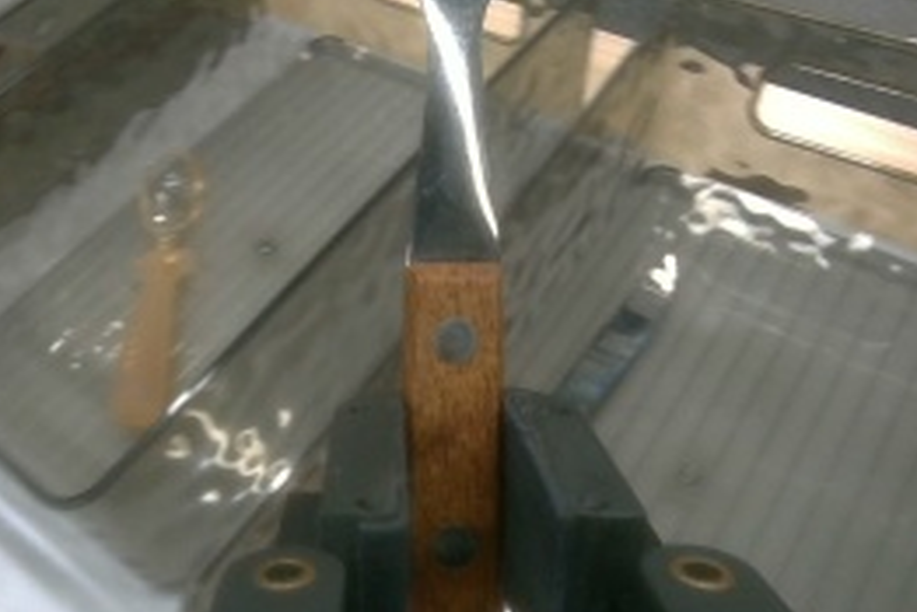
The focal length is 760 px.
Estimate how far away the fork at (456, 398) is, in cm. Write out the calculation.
Physical size ≈ 1.1 cm
Edges: (403, 398), (501, 399)
Size in the image = √((501 − 403)² + (399 − 398)²) = 98 px
Distance from the camera = focal length × physical size / size in the image = 760 × 1.1 / 98 = 8.5 cm
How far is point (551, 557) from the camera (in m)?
0.07
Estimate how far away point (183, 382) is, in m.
0.28
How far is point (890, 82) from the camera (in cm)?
25.0
